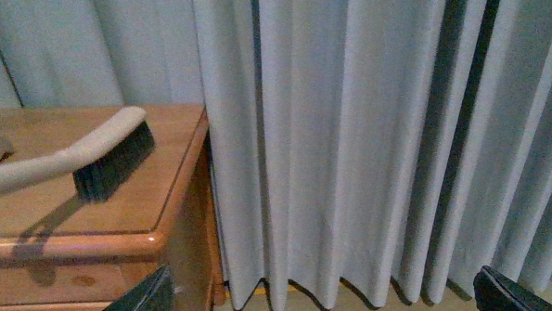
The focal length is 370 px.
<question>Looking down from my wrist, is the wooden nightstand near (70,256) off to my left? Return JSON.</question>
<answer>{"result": true}</answer>
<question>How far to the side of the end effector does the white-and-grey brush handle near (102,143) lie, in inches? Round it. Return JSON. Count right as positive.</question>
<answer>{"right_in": -9}</answer>
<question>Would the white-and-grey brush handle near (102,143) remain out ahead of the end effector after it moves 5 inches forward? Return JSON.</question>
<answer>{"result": true}</answer>
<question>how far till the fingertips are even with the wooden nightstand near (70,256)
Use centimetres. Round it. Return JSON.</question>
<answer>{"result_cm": 21}</answer>
